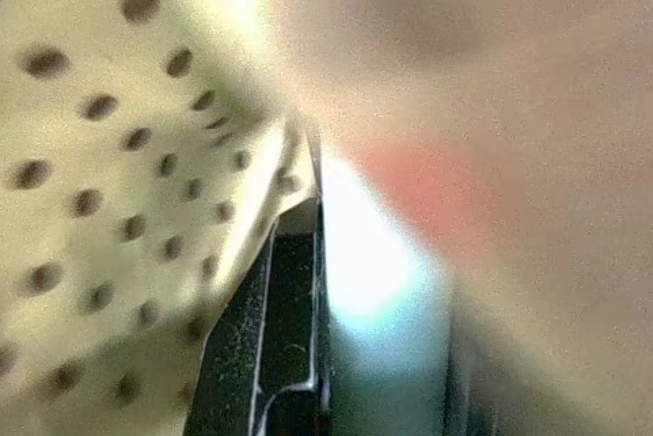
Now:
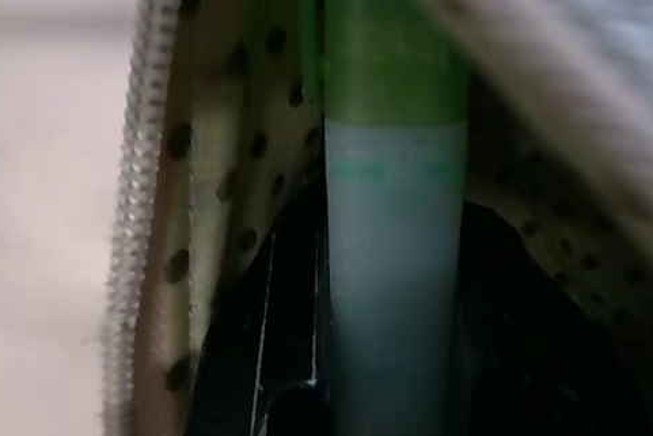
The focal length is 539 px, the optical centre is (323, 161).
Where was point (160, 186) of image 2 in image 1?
moved
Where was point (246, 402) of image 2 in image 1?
on the gripper
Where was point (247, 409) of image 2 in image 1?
on the gripper
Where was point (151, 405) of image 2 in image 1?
moved
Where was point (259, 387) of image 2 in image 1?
on the gripper
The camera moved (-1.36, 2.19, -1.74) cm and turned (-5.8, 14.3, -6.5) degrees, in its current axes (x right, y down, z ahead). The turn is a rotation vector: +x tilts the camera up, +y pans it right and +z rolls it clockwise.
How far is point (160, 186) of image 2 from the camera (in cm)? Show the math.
Match in image 1: it moved, so can't triangulate
Estimated depth ≈ 6.4 cm
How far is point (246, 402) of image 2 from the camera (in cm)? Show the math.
Match in image 1: it moves with the camera, so can't triangulate
Estimated depth ≈ 5.5 cm
